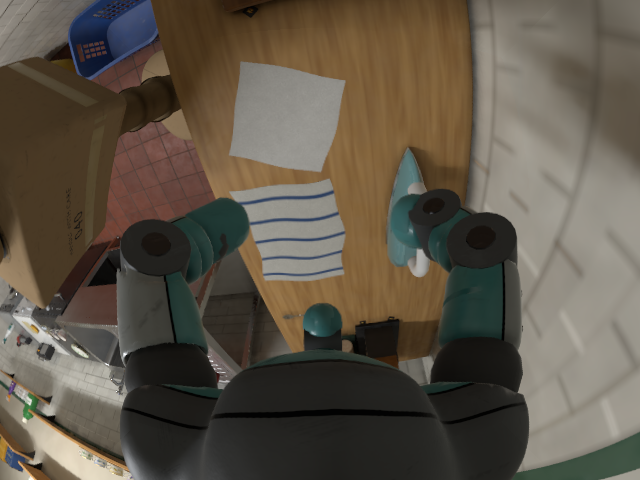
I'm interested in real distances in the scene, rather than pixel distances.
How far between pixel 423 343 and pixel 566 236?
88.7 cm

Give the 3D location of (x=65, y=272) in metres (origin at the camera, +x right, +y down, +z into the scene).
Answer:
(-0.528, 0.067, 0.380)

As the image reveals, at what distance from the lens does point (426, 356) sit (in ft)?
3.66

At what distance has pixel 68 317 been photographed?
1.07 meters

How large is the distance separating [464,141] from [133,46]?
64.78 inches

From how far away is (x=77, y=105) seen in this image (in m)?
0.26

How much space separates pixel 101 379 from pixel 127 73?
2116 millimetres

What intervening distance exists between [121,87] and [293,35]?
1.42 metres

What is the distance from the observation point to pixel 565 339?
26.6cm

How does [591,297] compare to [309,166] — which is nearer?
[591,297]

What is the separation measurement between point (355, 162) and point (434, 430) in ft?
1.81

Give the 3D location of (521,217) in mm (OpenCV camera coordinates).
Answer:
(353, -39, 380)

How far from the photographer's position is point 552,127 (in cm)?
25.2

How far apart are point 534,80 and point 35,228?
0.76 m

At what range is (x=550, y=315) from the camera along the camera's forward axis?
1.013 feet

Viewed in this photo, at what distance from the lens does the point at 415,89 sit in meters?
0.44

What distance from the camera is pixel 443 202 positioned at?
91mm

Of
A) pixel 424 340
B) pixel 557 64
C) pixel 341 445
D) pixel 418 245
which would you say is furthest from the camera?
pixel 424 340

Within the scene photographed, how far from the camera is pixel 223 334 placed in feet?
5.35

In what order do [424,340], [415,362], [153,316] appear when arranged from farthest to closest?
1. [415,362]
2. [424,340]
3. [153,316]

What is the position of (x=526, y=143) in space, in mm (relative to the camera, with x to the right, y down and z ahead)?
(330, -154, 323)

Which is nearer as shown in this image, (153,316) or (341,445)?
(341,445)

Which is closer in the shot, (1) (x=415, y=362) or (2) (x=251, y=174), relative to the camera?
(2) (x=251, y=174)
